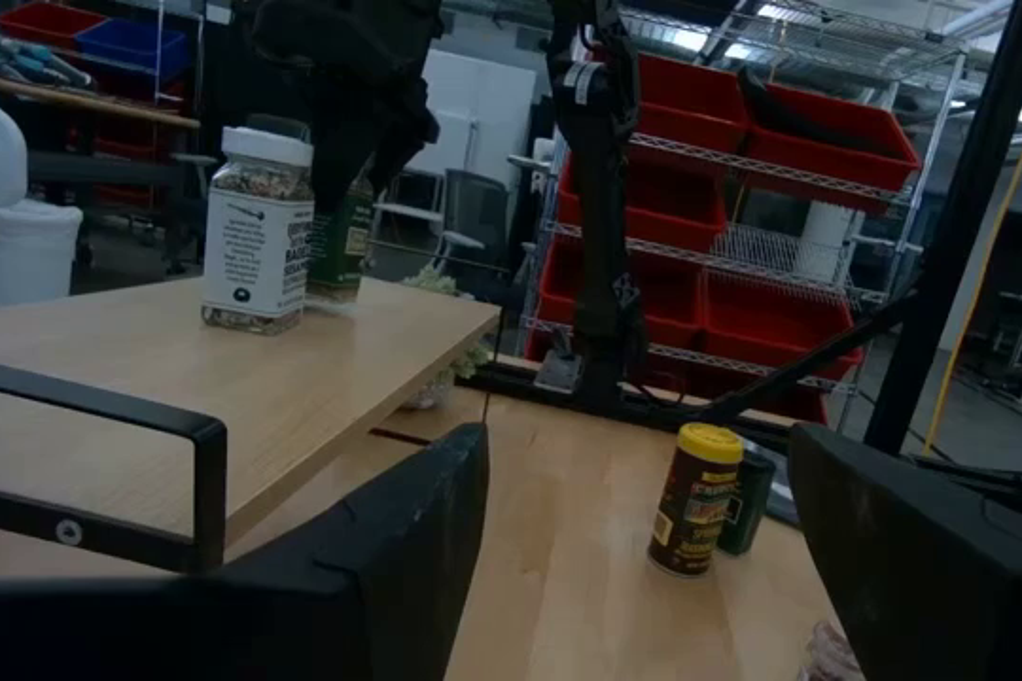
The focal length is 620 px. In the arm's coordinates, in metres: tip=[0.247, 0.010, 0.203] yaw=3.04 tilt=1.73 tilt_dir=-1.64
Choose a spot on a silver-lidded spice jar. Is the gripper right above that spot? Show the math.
Silver-lidded spice jar: at (264, 199)
Where the gripper would land: below the picture
Offset right in the picture ≈ -0.188 m
Offset up in the picture ≈ 0.222 m
Picture right, in the arm's axes = (cos(yaw), sin(yaw)) = (cos(3.04), sin(3.04)) = (-0.995, 0.101)
Picture up, in the arm's axes = (-sin(yaw), cos(yaw)) = (-0.101, -0.995)
Move = offset right * picture right + offset up * picture up = -0.188 * (-0.995, 0.101) + 0.222 * (-0.101, -0.995) = (0.165, -0.240) m
Goal = tip + move = (0.247, 0.010) + (0.165, -0.240) = (0.412, -0.230) m
Distance to move = sqrt(0.165^2 + (-0.240)^2) = 0.291 m
Lined up (within 0.02 m)? 0.291 >= 0.02, so no
